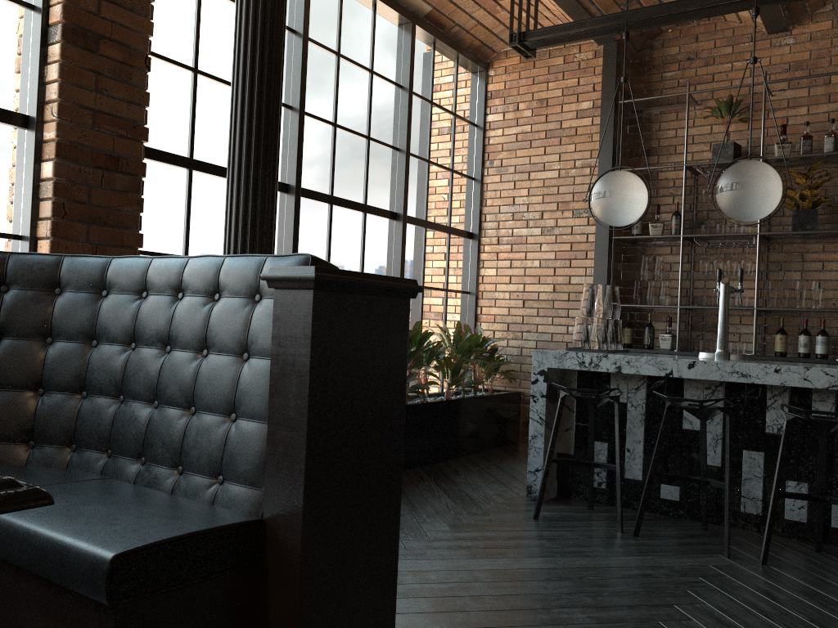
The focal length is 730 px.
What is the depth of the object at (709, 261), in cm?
592.2
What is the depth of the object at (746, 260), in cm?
561.1
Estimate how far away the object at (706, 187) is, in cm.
579.3
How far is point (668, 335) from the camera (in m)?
5.932
